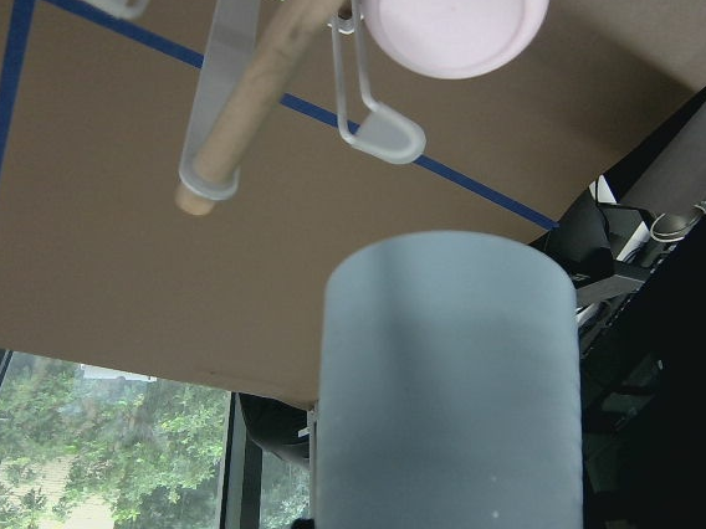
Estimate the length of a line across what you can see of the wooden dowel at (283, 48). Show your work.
Physical span ≈ 1.2 cm
Opposite edges: (262, 35), (301, 60)
Apparent span = √((301 − 262)² + (60 − 35)²) = 46 px
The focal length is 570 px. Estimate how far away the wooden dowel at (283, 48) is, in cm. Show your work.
Depth = focal length × physical span / apparent span = 570 × 1.2 / 46 = 14.9 cm
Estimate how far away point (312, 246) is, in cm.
49.0
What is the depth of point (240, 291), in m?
0.526
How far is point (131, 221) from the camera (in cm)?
44.7
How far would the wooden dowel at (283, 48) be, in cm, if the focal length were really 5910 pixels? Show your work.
Depth = focal length × physical span / apparent span = 5910 × 1.2 / 46 = 154.2 cm
